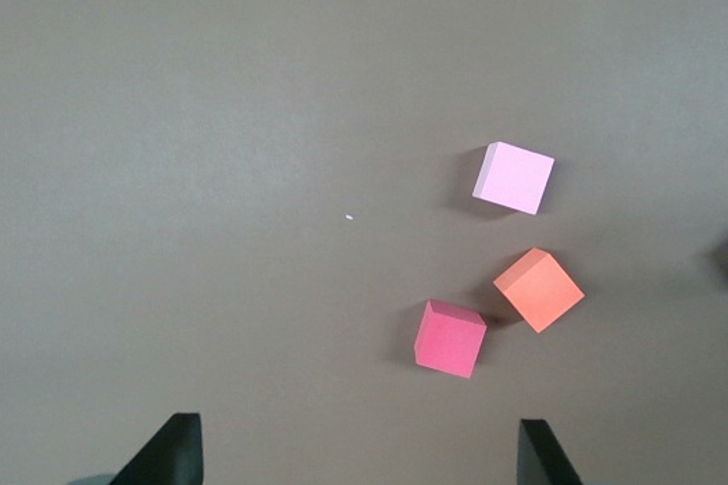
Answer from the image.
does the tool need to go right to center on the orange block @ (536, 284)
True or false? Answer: True.
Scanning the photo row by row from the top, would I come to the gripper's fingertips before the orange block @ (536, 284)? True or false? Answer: False.
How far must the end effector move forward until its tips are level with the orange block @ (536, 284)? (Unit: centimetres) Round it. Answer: 40 centimetres.
